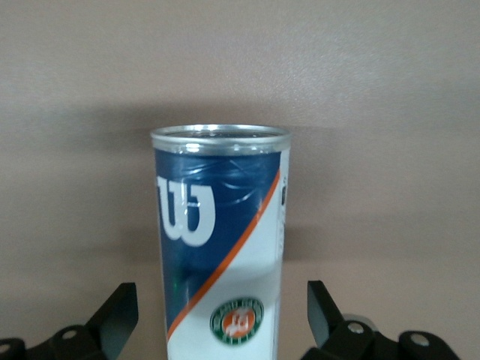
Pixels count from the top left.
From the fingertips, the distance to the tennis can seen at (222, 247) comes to 5.1 cm.
